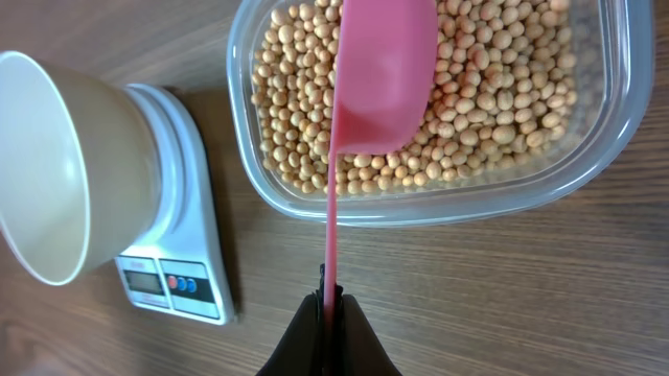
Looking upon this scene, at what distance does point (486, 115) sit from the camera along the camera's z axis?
0.169m

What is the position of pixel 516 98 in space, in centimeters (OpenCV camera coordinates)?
(9.1, -4.3, 16.4)

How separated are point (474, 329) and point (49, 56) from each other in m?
0.549

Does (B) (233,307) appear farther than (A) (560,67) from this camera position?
Yes

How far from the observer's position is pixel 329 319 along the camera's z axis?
0.081m

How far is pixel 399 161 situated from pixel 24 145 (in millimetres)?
321

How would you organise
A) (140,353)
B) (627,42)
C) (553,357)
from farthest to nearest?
(140,353), (553,357), (627,42)

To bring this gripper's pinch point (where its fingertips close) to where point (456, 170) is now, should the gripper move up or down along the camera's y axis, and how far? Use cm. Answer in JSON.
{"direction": "up", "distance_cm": 4.4}

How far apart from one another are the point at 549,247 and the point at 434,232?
5.9cm

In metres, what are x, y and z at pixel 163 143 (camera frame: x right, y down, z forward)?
(-0.129, -0.034, 0.260)

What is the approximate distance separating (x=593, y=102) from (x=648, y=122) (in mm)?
22

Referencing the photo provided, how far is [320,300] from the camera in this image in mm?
86

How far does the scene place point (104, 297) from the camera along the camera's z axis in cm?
43.3

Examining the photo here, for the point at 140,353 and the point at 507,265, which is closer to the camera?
the point at 507,265

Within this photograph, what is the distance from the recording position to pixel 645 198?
0.498 ft

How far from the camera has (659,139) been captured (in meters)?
0.147

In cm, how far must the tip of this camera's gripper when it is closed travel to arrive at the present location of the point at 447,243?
12.6

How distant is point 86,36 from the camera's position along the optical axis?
37.1 cm

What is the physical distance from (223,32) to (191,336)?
29.2cm

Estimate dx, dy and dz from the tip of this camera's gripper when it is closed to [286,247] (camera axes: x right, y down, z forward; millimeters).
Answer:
(-34, 11, 169)

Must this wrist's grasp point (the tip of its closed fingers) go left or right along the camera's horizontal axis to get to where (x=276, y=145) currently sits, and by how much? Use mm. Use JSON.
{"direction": "left", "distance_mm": 35}

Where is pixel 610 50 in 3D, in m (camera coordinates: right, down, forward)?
(0.125, -0.061, 0.149)

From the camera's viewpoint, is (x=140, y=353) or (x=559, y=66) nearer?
(x=559, y=66)

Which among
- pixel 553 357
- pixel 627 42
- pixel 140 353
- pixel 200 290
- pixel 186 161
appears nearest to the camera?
pixel 627 42

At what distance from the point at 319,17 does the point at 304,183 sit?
9.9 cm

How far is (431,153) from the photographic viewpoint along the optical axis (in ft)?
0.604

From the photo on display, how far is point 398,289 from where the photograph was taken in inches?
8.67
